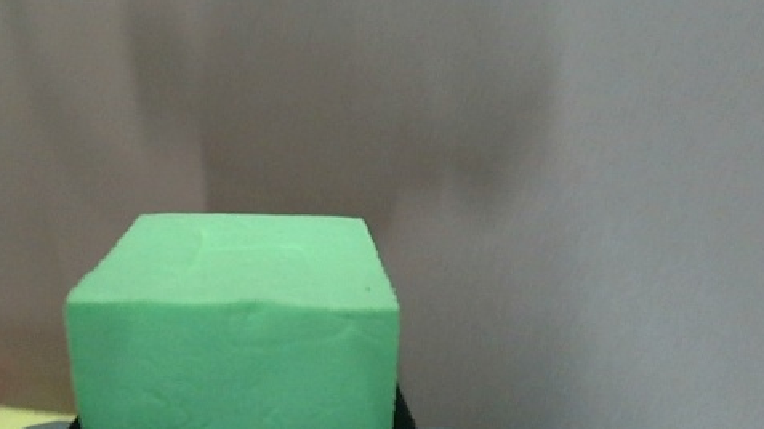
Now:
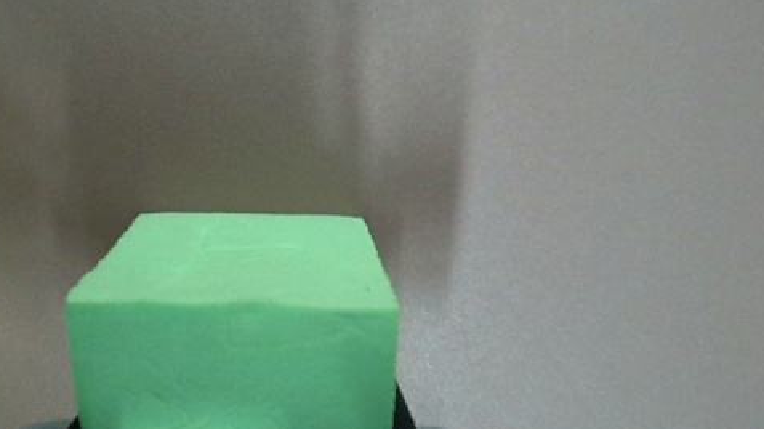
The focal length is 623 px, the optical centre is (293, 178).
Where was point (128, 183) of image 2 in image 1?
hidden
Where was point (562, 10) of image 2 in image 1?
[479, 316]
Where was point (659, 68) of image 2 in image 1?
[558, 358]
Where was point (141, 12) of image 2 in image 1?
hidden
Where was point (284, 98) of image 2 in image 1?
hidden
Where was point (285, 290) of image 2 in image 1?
moved
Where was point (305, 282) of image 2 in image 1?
moved
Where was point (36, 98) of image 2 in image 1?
hidden
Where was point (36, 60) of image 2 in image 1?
hidden
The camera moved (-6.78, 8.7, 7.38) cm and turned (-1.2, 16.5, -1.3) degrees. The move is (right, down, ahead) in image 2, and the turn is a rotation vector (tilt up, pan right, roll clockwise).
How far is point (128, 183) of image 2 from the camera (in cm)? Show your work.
Same point in image 1: hidden, so can't triangulate
Estimated depth ≈ 16.6 cm
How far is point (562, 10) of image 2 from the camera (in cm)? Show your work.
Same point in image 1: (479, 316)
Lens distortion: small
With the camera's turn undone = (479, 316) rotated by (1.2, -16.5, 1.3) degrees = (291, 299)
Disparity in y = 299 − 10 = 289 px
Pixels from centre = 299 − 178 = 121 px
Depth = (focal length × move down − pixels from centre × move ahead) ÷ disparity = (623 × 8.7 − 121 × 7.38) ÷ 289 = (5420.1 − 892.98) ÷ 289 = 4527.12 ÷ 289 = 15.7 cm
